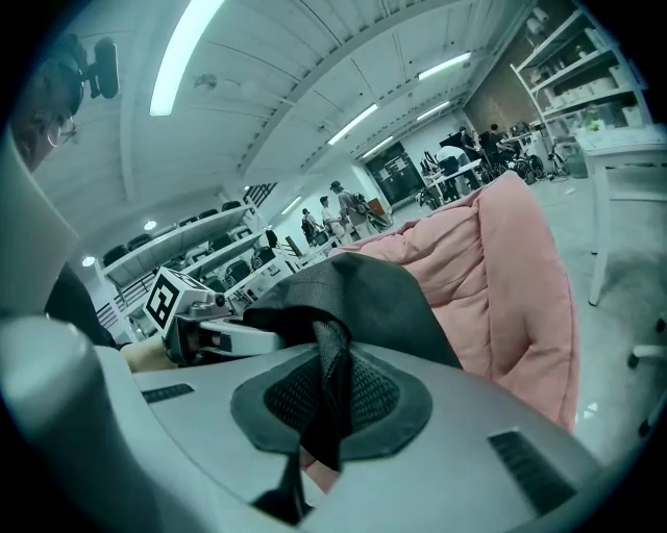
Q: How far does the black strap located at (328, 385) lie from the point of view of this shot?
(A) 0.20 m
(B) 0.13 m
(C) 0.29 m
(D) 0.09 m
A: D
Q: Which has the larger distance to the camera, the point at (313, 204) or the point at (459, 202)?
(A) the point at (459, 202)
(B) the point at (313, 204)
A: B
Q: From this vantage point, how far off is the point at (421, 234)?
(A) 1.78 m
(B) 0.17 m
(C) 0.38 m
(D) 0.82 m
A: C
